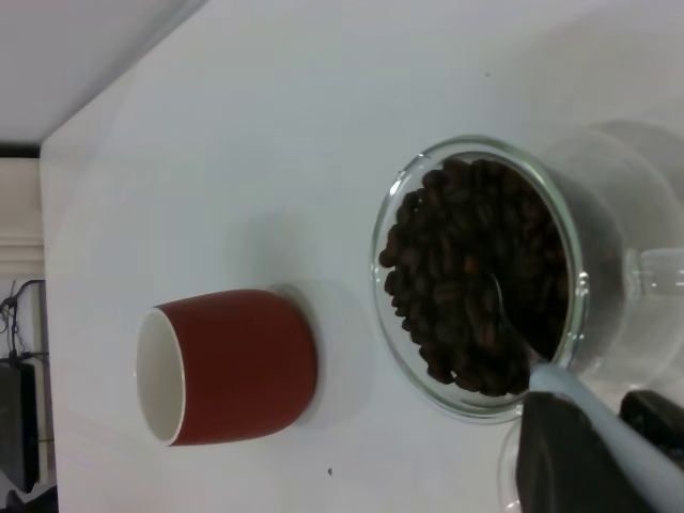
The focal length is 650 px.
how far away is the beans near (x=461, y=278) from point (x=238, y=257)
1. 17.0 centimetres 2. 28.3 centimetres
2
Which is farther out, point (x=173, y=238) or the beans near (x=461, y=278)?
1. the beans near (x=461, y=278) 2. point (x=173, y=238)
2
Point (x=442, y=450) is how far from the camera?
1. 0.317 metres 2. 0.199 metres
1
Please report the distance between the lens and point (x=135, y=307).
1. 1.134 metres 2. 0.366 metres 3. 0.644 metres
3
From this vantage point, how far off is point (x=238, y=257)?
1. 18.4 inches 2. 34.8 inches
1
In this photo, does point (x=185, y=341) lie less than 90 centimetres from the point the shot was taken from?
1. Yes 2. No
1
